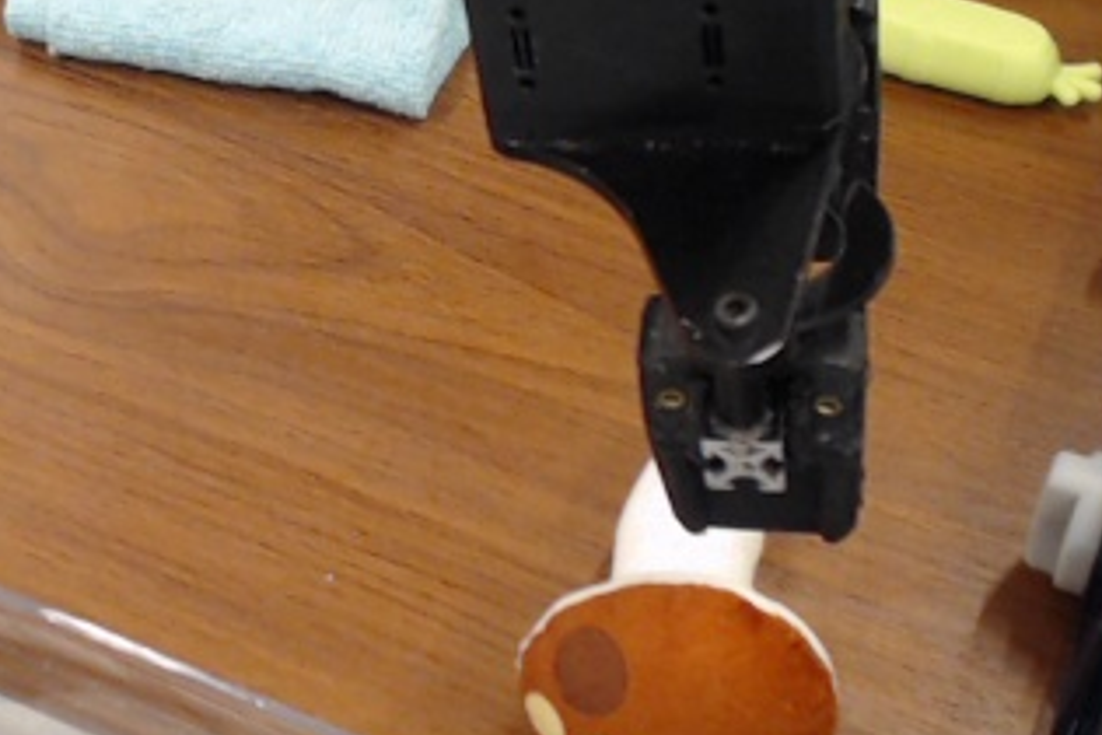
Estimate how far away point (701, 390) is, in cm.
27.5
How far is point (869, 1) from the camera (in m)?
0.315
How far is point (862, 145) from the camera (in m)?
0.330
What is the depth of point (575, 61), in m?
0.272
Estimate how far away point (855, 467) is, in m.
0.285
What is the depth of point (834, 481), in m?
0.286
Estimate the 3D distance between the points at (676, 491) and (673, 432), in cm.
1.6
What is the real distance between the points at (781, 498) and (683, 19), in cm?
7.9
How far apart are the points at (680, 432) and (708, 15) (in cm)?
5.7
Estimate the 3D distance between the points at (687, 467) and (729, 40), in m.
0.063
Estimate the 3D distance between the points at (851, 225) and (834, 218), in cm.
0.3
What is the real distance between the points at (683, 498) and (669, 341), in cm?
3.2
